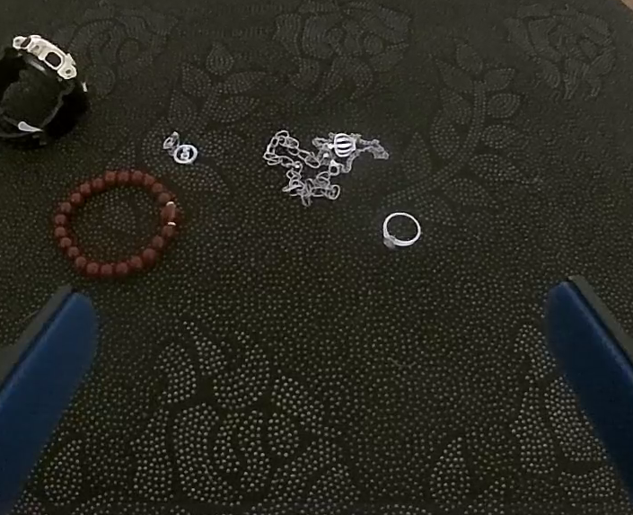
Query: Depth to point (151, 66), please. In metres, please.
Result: 0.327 metres
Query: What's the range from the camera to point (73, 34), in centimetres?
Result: 34.0 centimetres
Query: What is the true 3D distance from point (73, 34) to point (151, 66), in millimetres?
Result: 76 millimetres
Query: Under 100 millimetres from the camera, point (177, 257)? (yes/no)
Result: No
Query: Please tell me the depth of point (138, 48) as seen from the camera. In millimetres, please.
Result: 334 millimetres
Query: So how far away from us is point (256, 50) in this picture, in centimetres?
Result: 33.5 centimetres
